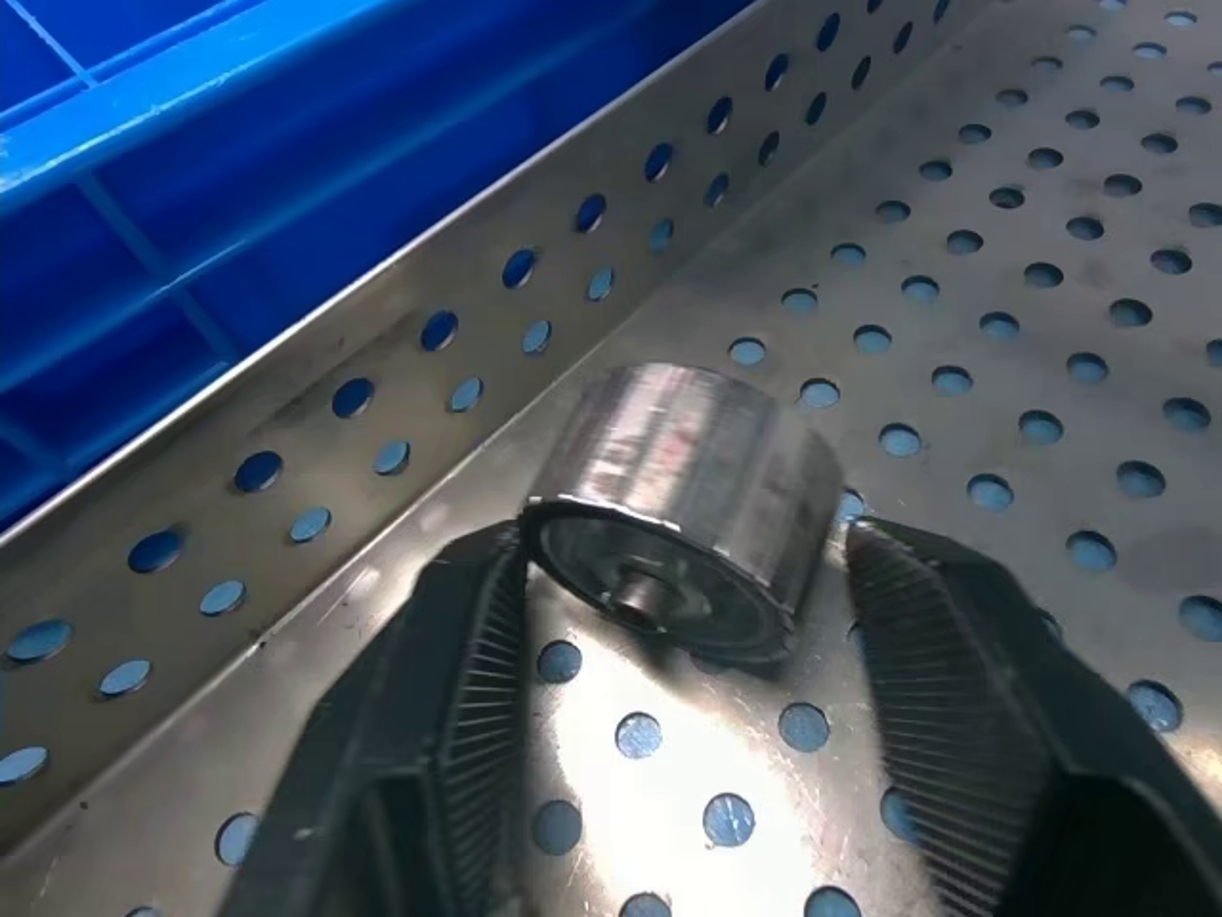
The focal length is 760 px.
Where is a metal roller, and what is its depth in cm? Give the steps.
Pixel: (680, 507)
Opposite edges: (551, 452), (818, 557)
Apparent size = √((818 - 551)² + (557 - 452)²) = 287 px
Physical size ≈ 3.5 cm
Distance from the camera = focal length · physical size / apparent size = 760 · 3.5 / 287 = 9.3 cm
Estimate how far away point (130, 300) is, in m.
0.10
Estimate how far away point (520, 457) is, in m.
0.12
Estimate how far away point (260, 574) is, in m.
0.10
